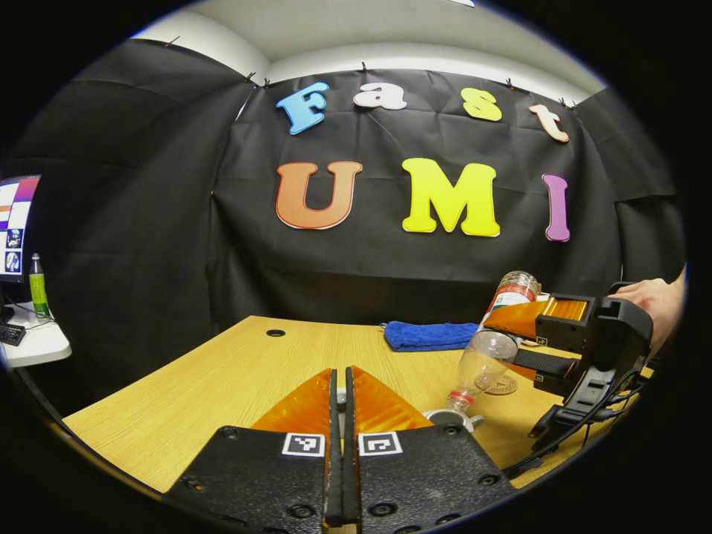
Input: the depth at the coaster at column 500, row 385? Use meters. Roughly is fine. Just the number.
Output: 0.32
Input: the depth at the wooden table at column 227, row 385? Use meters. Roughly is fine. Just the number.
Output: 0.29
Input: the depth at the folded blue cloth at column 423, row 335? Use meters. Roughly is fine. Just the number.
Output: 0.58
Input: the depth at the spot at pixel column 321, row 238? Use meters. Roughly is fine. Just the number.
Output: 0.76
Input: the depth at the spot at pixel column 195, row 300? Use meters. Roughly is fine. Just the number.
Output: 0.66
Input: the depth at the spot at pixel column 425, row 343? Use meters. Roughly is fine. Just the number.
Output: 0.54
